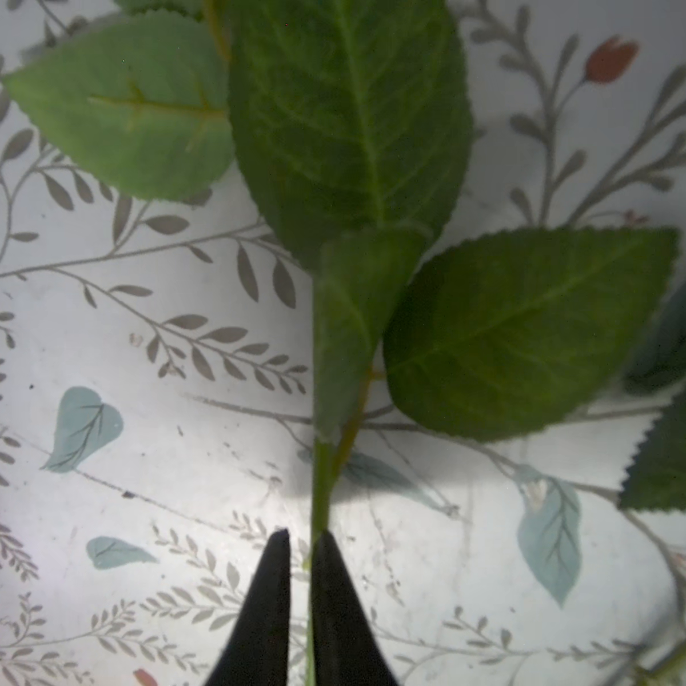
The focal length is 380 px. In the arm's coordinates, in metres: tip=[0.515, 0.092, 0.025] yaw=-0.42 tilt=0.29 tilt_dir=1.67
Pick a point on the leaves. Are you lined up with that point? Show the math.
Leaves: at (529, 332)
Going straight down, the gripper lands at: (305, 518)
Offset right in the image ≈ 0.041 m
Offset up in the image ≈ 0.056 m
Image right, in the arm's axes = (cos(yaw), sin(yaw)) = (cos(-0.42), sin(-0.42)) = (0.913, -0.408)
Image up, in the arm's axes = (-sin(yaw), cos(yaw)) = (0.408, 0.913)
Move = offset right × image right + offset up × image up = 0.041 × (0.913, -0.408) + 0.056 × (0.408, 0.913) = (0.060, 0.034) m
New position = tip + move = (0.515, 0.092) + (0.060, 0.034) = (0.575, 0.126) m
Distance to move = √(0.060² + 0.034²) = 0.069 m
Lined up (within 0.02 m)? 0.069 ≥ 0.02, so no
